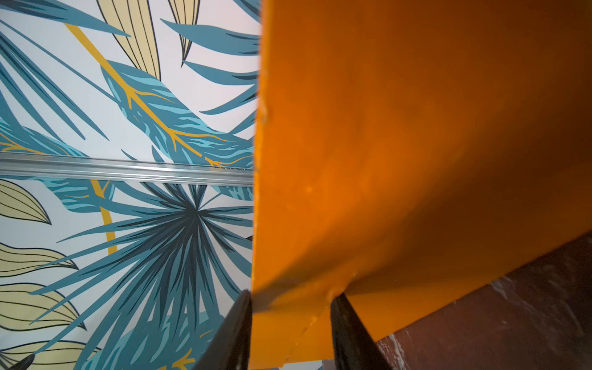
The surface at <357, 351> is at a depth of 6.1 centimeters.
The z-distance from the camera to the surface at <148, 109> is 36.1 centimeters.
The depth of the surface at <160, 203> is 47.7 centimeters.
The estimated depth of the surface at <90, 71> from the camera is 30.3 centimeters.
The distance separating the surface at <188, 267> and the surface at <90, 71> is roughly 34.9 centimeters.
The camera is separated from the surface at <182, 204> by 48.5 centimeters.
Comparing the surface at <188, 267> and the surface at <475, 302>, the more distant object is the surface at <188, 267>.
